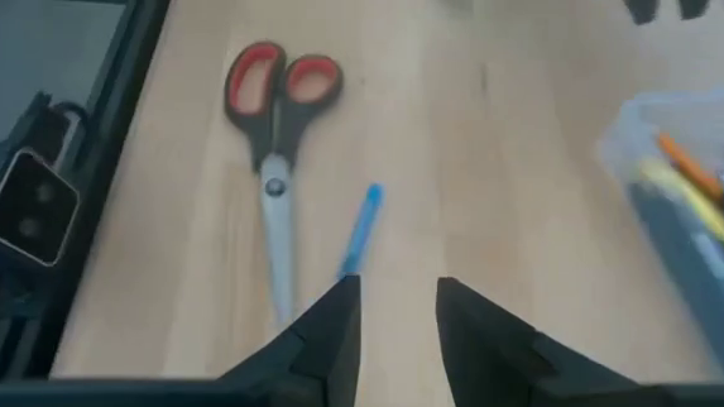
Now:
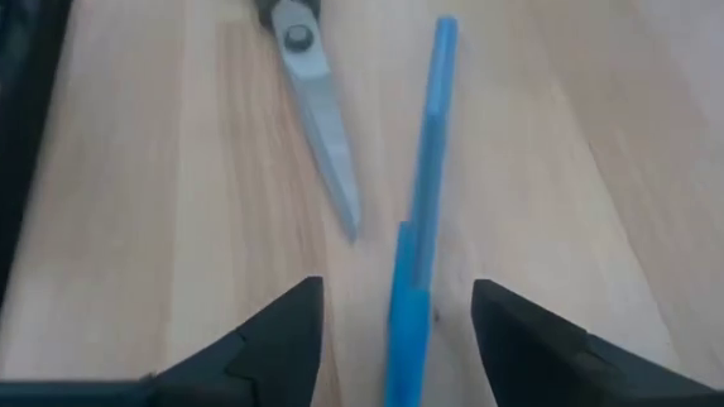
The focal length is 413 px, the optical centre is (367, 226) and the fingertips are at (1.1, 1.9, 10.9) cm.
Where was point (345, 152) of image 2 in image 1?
[287, 270]
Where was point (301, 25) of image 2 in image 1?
[278, 179]
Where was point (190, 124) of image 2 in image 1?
[195, 233]
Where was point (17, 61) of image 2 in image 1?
[90, 174]
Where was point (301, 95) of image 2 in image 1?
[267, 226]
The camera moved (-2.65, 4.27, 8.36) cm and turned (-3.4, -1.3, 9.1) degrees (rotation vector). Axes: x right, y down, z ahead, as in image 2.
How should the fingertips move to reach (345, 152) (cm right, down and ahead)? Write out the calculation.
In image 1: (287, 270)
Lens distortion: small
Corrected for the turn = (287, 270) rotated by (3.4, 1.3, -9.1) degrees = (303, 257)
Parallax in y = 257 - 152 = 105 px
Pixels from centre = 257 - 226 = 31 px
Depth = (focal length * move down - pixels from centre * move ahead) / parallax = (413 * 4.27 - 31 * 8.36) / 105 = (1763.51 - 259.16) / 105 = 1504.35 / 105 = 14.3 cm
Right of the camera = (x - centre x) * depth / focal length = (345 - 367) * 14.3 / 413 = -0.8 cm
Down from the camera = (y - centre y) * depth / focal length = (152 - 226) * 14.3 / 413 = -2.6 cm
From the fingertips = (right, down, depth) - fingertips = (-0.8, -2.6, 14.3) - (1.1, 1.9, 10.9) = (-1.9, -4.5, 3.4) cm
Between the fingers? no
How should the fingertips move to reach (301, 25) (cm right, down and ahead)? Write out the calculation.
In image 1: (278, 179)
Lens distortion: small
Corrected for the turn = (278, 179) rotated by (3.4, 1.3, -9.1) degrees = (279, 168)
Parallax in y = 168 - 25 = 143 px
Pixels from centre = 168 - 226 = -58 px
Depth = (focal length * move down - pixels from centre * move ahead) / parallax = (413 * 4.27 - (-58) * 8.36) / 143 = (1763.51 - (-484.88)) / 143 = 2248.39 / 143 = 15.7 cm
Right of the camera = (x - centre x) * depth / focal length = (301 - 367) * 15.7 / 413 = -2.5 cm
Down from the camera = (y - centre y) * depth / focal length = (25 - 226) * 15.7 / 413 = -7.6 cm
From the fingertips = (right, down, depth) - fingertips = (-2.5, -7.6, 15.7) - (1.1, 1.9, 10.9) = (-3.6, -9.5, 4.8) cm
Between the fingers? no
